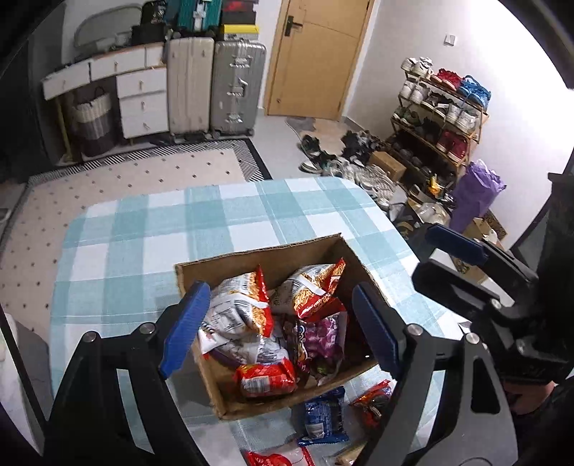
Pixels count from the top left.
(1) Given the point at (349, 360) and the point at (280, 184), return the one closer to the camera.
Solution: point at (349, 360)
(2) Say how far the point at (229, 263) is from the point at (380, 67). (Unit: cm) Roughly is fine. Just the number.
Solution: 247
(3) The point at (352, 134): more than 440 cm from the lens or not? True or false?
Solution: False
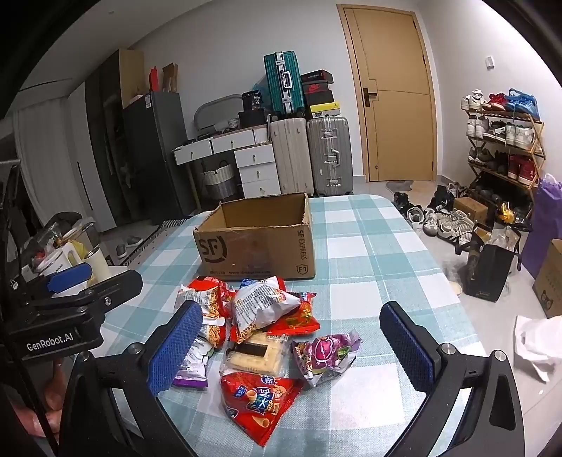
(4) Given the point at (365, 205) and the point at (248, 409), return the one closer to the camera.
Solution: point at (248, 409)
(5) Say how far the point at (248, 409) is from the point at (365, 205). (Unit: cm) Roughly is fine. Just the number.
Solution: 58
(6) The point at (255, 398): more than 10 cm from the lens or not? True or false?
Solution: True
